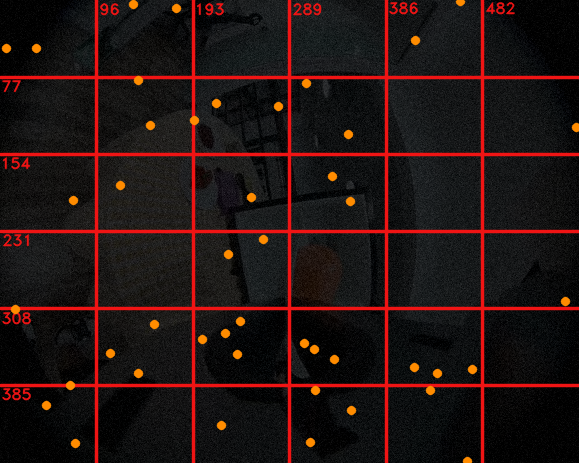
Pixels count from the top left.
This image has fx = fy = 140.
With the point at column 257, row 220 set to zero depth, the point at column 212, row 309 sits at -0.257 metres.
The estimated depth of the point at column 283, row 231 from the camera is 0.568 metres.
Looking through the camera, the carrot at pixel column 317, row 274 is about 0.116 metres away.
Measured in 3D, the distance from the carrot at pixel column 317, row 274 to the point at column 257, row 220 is 0.456 metres.
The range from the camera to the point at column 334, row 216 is 0.546 metres.
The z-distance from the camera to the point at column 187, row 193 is 0.256 metres.
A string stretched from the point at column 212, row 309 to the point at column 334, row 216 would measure 0.523 metres.
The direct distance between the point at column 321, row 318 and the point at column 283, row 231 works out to 0.501 metres.
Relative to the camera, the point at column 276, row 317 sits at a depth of 0.090 metres.
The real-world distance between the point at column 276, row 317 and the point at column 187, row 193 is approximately 0.308 metres.
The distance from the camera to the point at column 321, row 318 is 0.071 metres.
